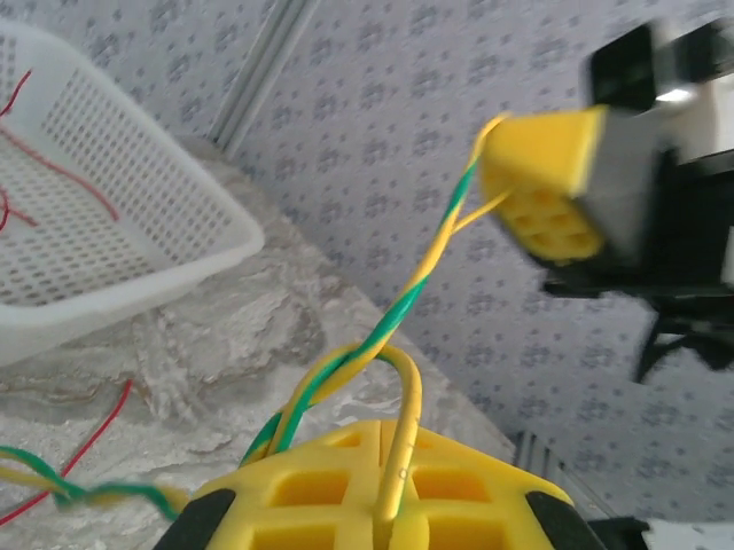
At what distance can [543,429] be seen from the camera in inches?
27.91

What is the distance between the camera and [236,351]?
463 mm

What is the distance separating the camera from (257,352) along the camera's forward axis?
0.480 m

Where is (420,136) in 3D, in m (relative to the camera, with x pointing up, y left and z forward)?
(0.213, -0.073, 0.691)

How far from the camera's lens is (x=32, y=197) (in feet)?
1.425

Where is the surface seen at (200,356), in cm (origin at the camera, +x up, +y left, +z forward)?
(-7.8, 16.5, 43.1)

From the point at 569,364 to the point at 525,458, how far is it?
15.2 cm

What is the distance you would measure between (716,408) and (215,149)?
84.9cm

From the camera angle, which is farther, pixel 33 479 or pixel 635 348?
pixel 635 348

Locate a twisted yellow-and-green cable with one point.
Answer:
[426,269]

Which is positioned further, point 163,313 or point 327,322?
point 327,322

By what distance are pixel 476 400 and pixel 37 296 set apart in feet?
2.022

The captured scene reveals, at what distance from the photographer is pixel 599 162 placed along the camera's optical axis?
16.3 centimetres

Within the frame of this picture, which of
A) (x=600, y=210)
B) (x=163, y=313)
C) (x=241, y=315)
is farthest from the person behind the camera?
(x=241, y=315)

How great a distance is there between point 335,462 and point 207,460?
338 millimetres

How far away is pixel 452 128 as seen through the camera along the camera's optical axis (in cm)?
66.9

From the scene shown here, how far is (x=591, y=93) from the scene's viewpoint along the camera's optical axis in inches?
9.15

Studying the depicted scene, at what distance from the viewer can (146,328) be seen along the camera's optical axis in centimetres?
41.5
